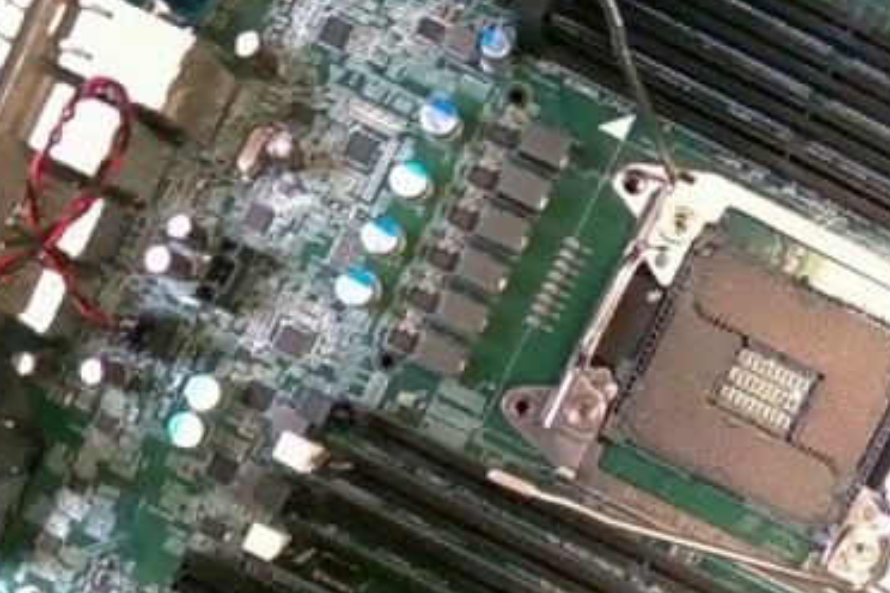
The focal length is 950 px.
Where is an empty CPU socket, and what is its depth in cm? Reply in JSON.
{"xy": [766, 369], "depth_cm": 21.3}
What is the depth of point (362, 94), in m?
0.212
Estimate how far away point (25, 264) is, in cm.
20.0
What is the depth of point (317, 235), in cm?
21.4
